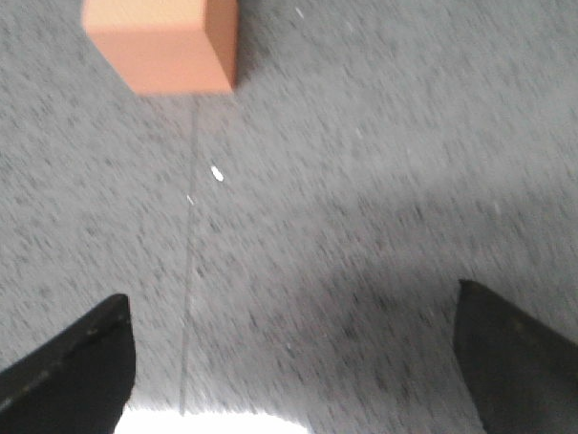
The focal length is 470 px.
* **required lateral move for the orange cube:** left
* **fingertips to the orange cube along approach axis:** 14.3 cm
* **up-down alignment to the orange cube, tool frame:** 6.5 cm up
